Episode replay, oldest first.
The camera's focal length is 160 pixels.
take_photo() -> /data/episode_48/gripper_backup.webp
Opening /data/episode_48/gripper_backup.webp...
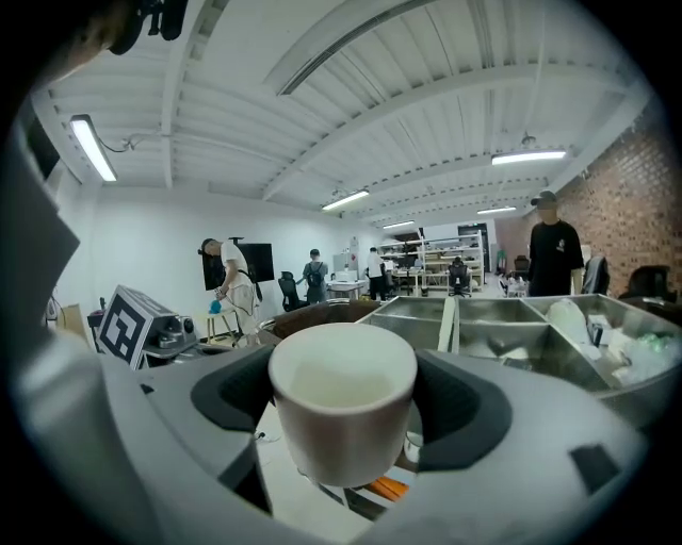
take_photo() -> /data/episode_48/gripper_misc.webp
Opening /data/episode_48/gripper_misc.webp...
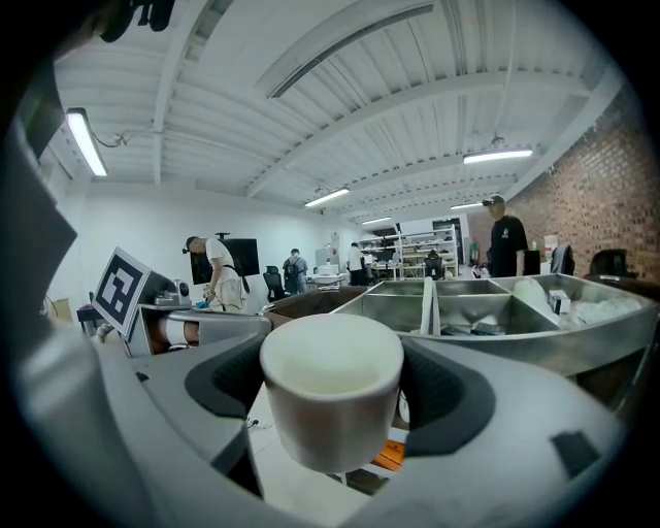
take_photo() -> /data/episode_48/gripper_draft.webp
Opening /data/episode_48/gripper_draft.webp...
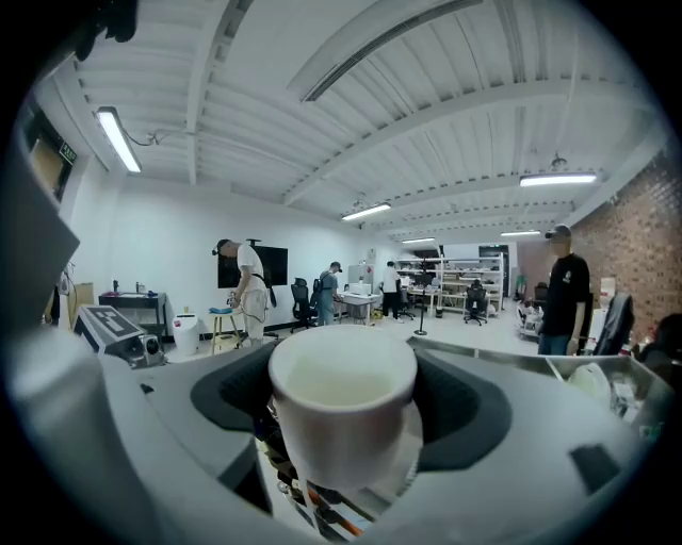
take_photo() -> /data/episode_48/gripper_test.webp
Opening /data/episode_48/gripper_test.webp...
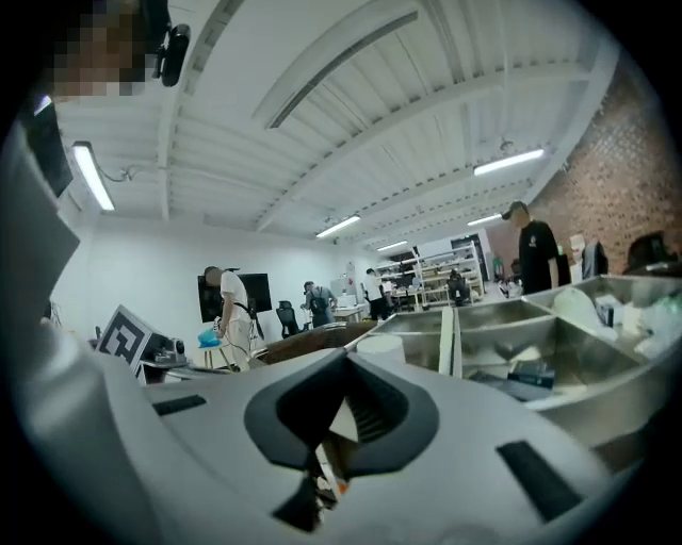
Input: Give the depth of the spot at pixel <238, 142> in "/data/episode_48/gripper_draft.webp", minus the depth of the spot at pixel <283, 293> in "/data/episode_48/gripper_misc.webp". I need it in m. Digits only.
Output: -1.6
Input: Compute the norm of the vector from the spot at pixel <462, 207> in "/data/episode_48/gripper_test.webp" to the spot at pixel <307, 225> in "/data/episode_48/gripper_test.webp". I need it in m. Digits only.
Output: 3.8
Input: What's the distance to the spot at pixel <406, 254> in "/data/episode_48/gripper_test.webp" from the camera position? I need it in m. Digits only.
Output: 4.6
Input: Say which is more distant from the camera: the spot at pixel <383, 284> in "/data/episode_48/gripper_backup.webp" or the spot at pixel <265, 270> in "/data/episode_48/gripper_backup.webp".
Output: spot at pixel <383, 284> in "/data/episode_48/gripper_backup.webp"
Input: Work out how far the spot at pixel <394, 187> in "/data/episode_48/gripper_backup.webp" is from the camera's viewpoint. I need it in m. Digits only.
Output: 3.0
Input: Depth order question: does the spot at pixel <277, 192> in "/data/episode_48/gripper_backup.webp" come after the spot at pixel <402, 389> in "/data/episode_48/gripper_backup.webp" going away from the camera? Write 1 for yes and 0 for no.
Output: 1
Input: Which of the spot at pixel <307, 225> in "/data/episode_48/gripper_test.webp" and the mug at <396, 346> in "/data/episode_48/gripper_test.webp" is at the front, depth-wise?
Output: mug at <396, 346> in "/data/episode_48/gripper_test.webp"
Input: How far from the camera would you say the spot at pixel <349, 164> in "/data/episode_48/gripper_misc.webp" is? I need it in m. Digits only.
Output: 2.6
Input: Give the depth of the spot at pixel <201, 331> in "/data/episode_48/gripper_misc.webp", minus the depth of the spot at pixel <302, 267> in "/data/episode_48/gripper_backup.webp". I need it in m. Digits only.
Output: -3.5
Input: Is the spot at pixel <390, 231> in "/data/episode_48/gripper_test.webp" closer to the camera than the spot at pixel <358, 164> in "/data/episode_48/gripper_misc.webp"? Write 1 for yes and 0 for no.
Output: 0
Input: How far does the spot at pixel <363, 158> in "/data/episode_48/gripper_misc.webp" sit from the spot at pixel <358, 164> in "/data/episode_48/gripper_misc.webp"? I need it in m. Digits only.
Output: 0.2
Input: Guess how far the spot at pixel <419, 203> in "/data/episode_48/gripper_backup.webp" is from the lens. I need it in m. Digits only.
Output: 3.8
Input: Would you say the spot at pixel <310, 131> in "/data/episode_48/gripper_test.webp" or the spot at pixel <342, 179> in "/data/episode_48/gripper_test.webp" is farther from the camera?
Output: spot at pixel <342, 179> in "/data/episode_48/gripper_test.webp"
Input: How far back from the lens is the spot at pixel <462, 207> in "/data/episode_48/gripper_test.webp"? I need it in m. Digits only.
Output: 3.2
